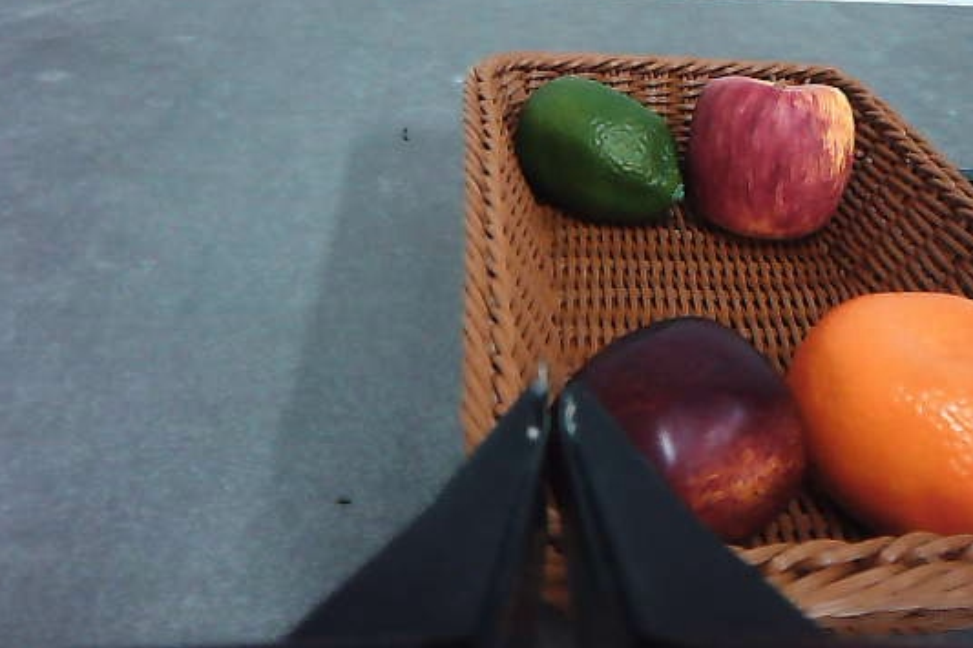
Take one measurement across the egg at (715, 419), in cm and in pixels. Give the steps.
Actual size ~ 5.7 cm
Edges: (638, 330), (787, 501)
Size in the image = sqrt((787 - 638)**2 + (501 - 330)**2) = 227 px
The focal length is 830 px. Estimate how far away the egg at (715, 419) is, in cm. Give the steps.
Depth = focal length * actual size / size in the image = 830 * 5.7 / 227 = 20.8 cm
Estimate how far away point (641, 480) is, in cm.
9.5
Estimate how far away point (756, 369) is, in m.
0.22
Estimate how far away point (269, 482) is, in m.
0.26
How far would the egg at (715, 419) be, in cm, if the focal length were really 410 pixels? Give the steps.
Depth = focal length * actual size / size in the image = 410 * 5.7 / 227 = 10.3 cm
